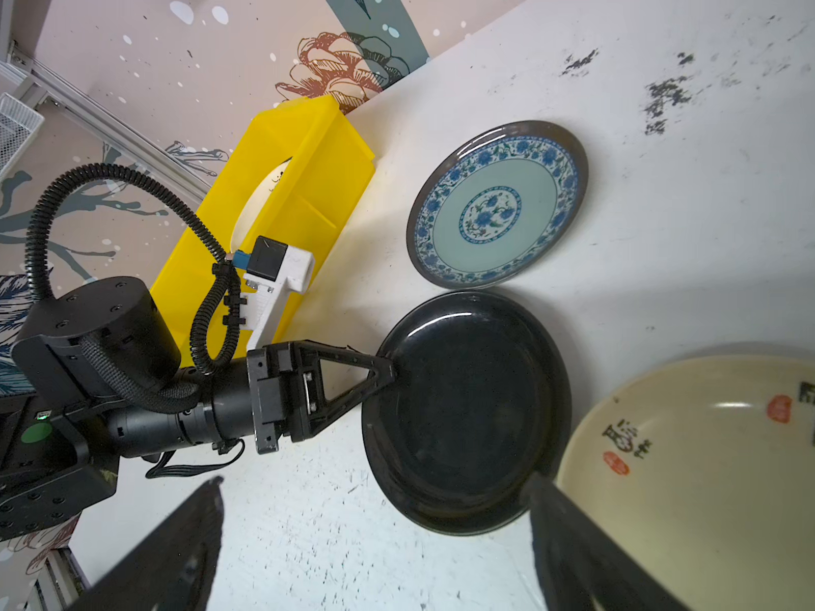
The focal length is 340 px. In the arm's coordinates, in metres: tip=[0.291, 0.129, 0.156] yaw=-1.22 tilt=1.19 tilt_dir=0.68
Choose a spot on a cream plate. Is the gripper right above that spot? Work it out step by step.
Cream plate: pixel (715, 475)
Where the gripper would land: (540, 529)
Gap right in the image: about 0.083 m
Gap up in the image: about 0.017 m
Image right, in the arm's axes = (cos(yaw), sin(yaw)) = (cos(-1.22), sin(-1.22)) = (0.344, -0.939)
Image up, in the arm's axes = (-sin(yaw), cos(yaw)) = (0.939, 0.344)
Move = gap right * image right + gap up * image up = 0.083 * (0.344, -0.939) + 0.017 * (0.939, 0.344) = (0.045, -0.072) m
New position = tip + move = (0.291, 0.129) + (0.045, -0.072) = (0.336, 0.057) m
Length of the move = sqrt(0.045^2 + (-0.072)^2) = 0.085 m
Lined up (within 0.02 m)? 0.085 >= 0.02, so no
